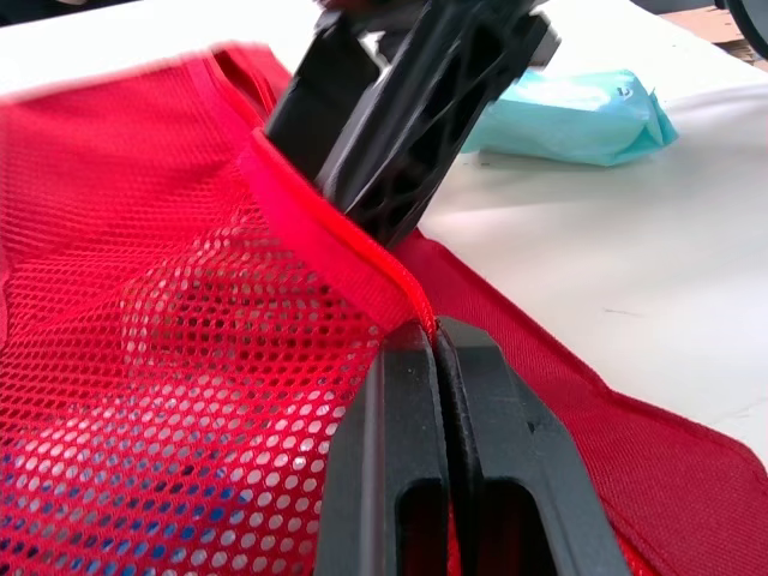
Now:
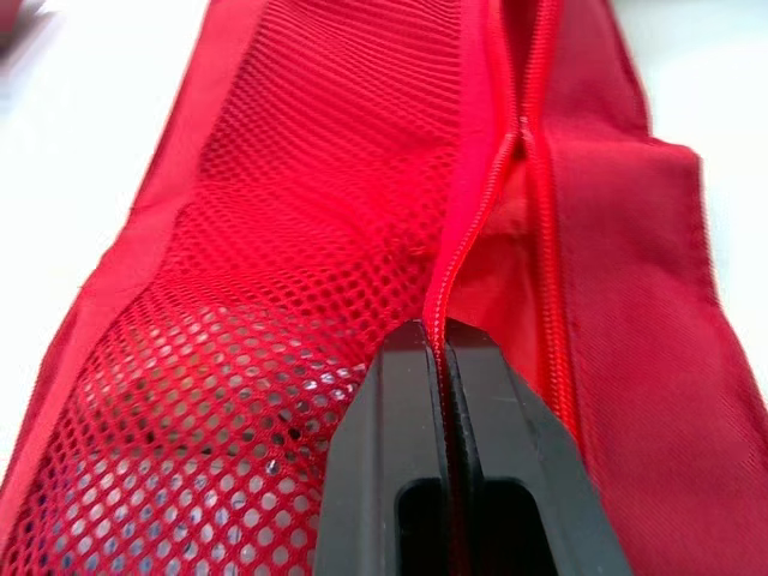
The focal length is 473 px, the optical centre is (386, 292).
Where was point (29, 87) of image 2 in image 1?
out of view
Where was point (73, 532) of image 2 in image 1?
out of view
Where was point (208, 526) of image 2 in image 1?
out of view
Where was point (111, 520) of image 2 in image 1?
out of view
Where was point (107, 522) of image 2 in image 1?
out of view
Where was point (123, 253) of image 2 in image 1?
out of view
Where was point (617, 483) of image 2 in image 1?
out of view
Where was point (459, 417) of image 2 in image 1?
on the gripper
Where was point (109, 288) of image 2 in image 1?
out of view
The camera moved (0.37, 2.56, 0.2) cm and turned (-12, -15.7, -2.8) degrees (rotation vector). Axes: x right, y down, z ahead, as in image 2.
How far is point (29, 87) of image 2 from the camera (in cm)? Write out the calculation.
Same point in image 1: out of view, so can't triangulate
Depth: about 28.9 cm
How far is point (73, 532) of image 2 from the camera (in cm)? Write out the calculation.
Same point in image 1: out of view, so can't triangulate
Depth: about 9.4 cm
